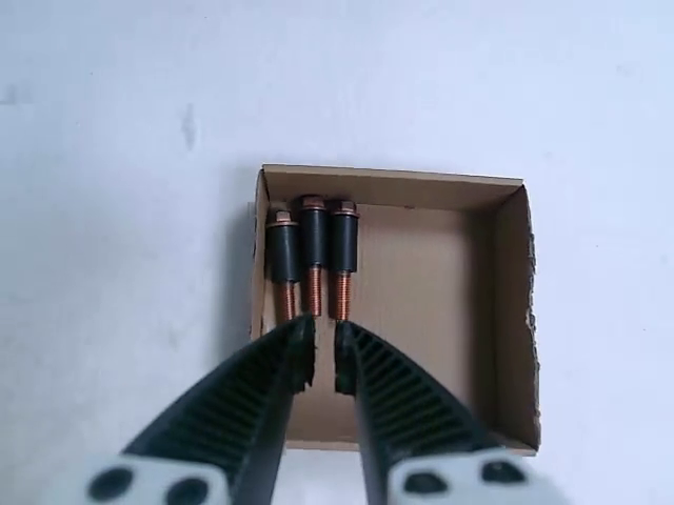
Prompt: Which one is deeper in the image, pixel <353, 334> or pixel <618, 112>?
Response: pixel <618, 112>

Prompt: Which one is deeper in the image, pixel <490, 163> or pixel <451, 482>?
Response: pixel <490, 163>

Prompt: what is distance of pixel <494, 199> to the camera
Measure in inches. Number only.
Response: 11.6

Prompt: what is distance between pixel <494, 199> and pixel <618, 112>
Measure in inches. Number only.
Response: 4.8

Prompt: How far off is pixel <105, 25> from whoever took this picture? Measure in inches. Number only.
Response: 12.4

